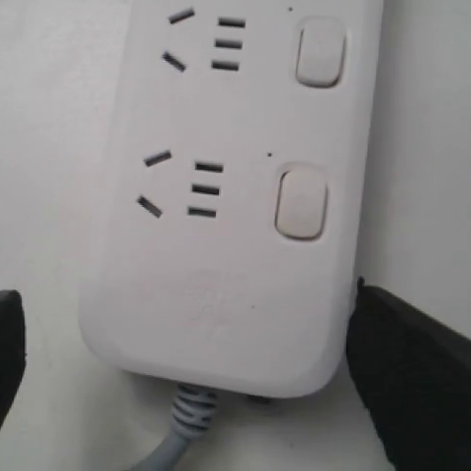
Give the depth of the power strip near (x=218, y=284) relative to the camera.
12.2 centimetres.

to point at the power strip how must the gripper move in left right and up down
Right: 0.7 centimetres / up: 1.2 centimetres.

